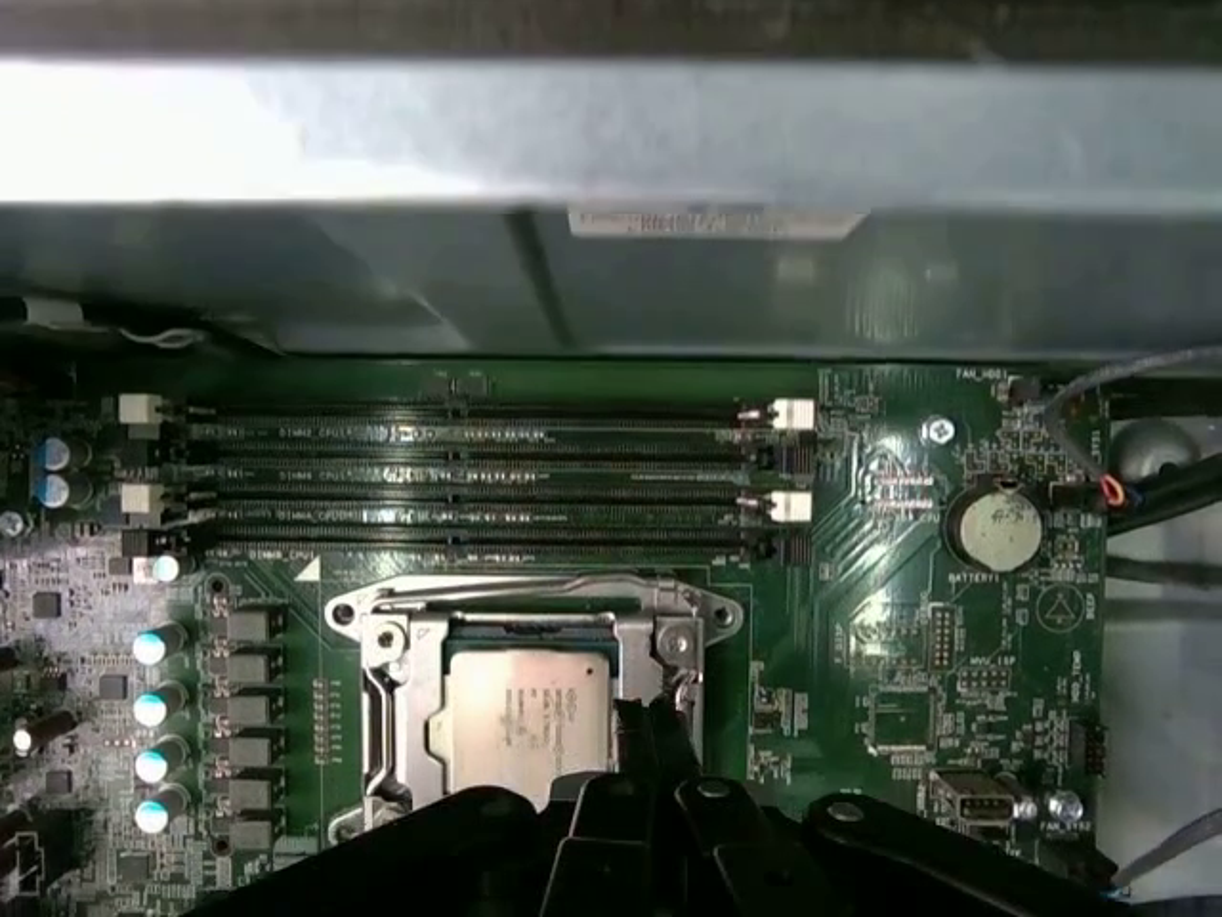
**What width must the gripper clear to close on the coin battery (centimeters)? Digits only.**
2.3

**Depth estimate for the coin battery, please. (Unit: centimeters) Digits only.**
18.1

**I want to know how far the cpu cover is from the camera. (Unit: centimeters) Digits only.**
18.3

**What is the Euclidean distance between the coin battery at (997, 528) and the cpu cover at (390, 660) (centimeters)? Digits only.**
15.0

